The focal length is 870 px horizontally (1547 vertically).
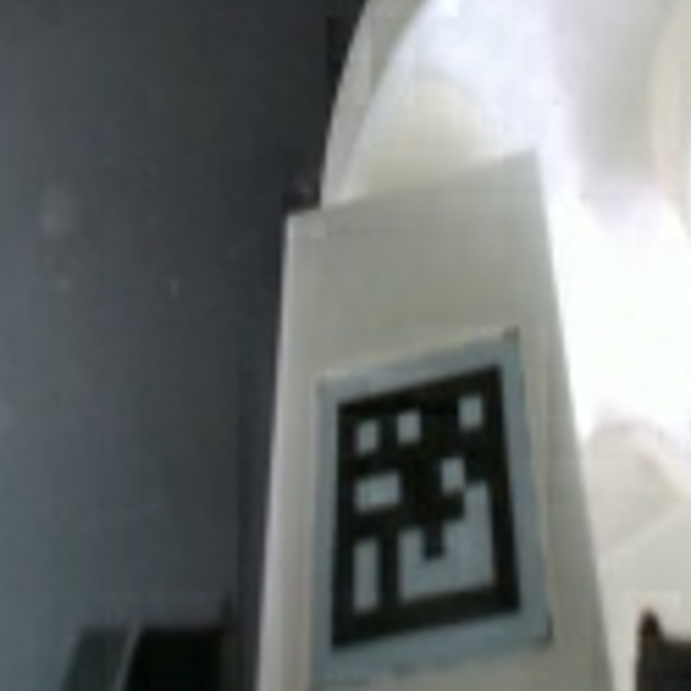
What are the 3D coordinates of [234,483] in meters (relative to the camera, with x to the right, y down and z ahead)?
(-0.022, 0.016, 0.181)

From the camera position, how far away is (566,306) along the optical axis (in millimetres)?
161

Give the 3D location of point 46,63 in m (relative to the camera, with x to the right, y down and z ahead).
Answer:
(-0.053, -0.028, 0.156)

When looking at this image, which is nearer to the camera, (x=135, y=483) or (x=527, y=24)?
(x=527, y=24)

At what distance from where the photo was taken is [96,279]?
168 millimetres

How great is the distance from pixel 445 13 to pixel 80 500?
9.9cm

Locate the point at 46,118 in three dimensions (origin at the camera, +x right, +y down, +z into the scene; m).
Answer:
(-0.054, -0.023, 0.159)

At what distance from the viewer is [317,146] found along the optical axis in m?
0.160

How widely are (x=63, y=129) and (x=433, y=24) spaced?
0.072 m

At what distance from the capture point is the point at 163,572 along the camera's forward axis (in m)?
0.187

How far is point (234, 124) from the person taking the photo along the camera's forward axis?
159 mm

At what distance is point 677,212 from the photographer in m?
0.149

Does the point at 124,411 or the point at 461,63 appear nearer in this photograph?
the point at 461,63

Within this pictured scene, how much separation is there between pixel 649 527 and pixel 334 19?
73 mm

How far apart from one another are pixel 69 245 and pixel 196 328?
25 mm

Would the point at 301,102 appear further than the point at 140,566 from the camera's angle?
No

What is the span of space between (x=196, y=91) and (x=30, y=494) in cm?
6.1

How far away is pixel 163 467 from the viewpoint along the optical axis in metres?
0.180

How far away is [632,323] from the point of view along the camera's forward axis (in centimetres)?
16.2

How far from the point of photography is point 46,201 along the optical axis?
0.163 meters

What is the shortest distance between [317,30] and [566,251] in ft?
0.166
